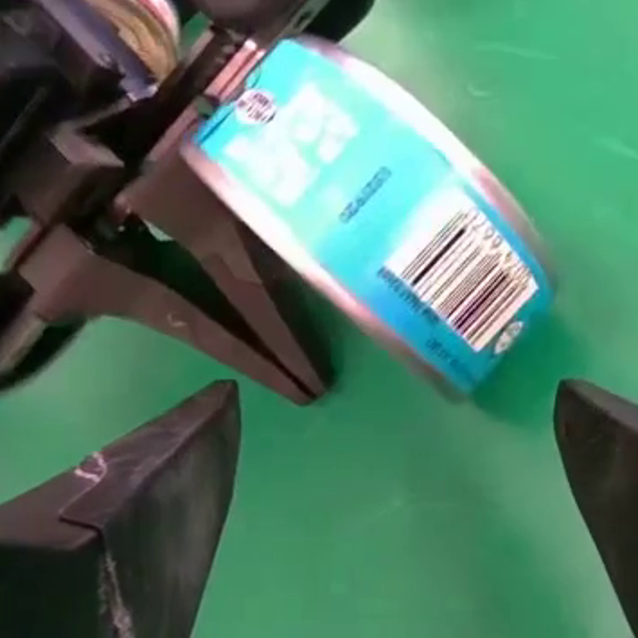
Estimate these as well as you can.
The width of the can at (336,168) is 4.1 cm.
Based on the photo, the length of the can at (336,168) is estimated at 8.0 cm.
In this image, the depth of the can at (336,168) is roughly 11.6 cm.
